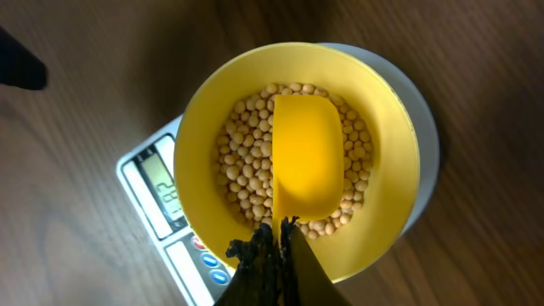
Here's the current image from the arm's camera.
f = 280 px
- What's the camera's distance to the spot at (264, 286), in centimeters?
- About 6.3 cm.
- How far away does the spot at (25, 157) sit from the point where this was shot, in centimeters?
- Around 24.7 cm.
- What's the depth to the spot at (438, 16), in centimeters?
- 20.1 cm or so.
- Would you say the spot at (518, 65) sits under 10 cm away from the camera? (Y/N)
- N.
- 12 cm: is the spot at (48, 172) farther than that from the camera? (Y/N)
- Y.
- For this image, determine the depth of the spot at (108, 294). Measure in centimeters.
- It's about 23.9 cm away.
